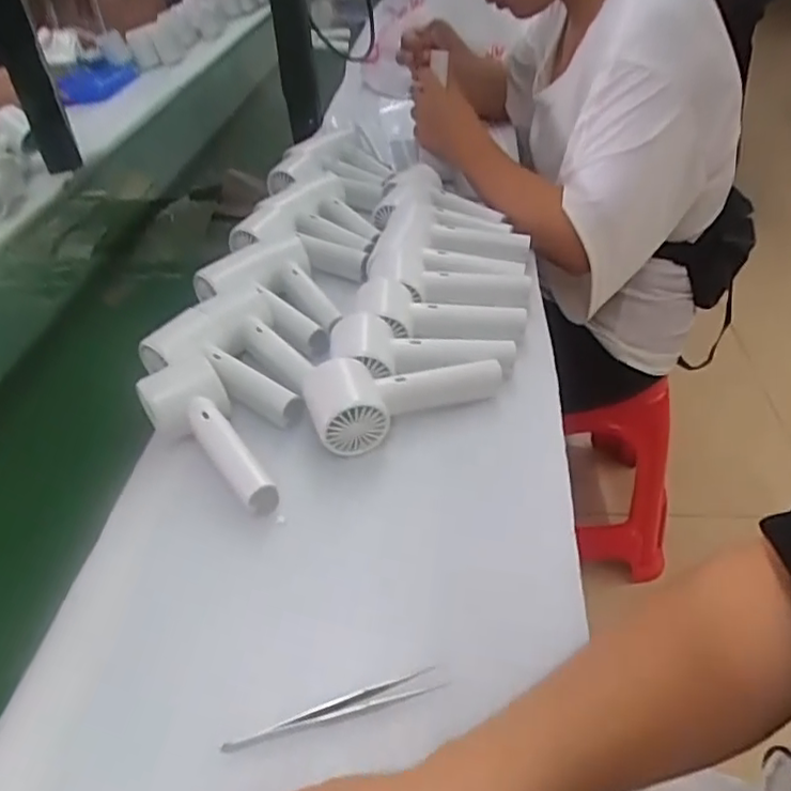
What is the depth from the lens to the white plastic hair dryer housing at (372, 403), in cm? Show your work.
Opposite edges: (302, 384), (500, 384)
True size across the view ≈ 16.4 cm
Size in the image = 500 - 302 = 198 px
Focal length ≈ 660 px
Distance from the camera = focal length × true size / size in the image = 660 × 16.4 / 198 = 54.7 cm
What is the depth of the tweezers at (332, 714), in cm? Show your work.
Opposite edges: (224, 751), (439, 680)
True size across the view ≈ 12.6 cm
Size in the image = √((439 - 224)² + (751 - 680)²) = 226 px
Distance from the camera = focal length × true size / size in the image = 660 × 12.6 / 226 = 36.8 cm
